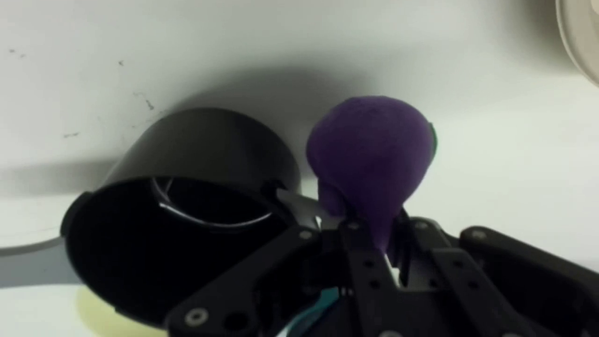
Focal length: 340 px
| the purple plushie at x=371, y=141 span across | 5.6 cm |
| viewer distance to the purple plushie at x=371, y=141 | 15.1 cm |
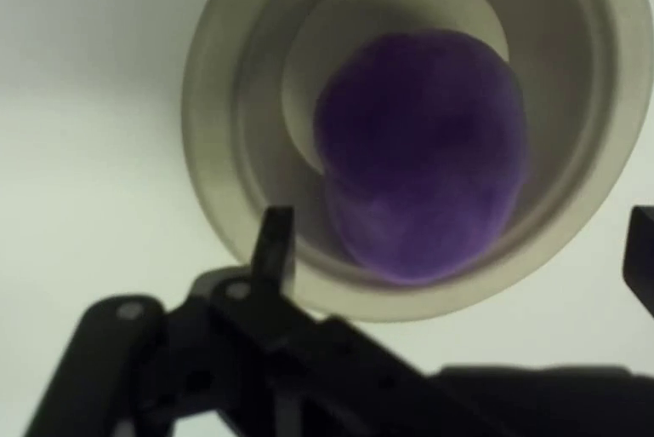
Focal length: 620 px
| viewer distance to the purple plushie at x=421, y=112 | 17.3 cm |
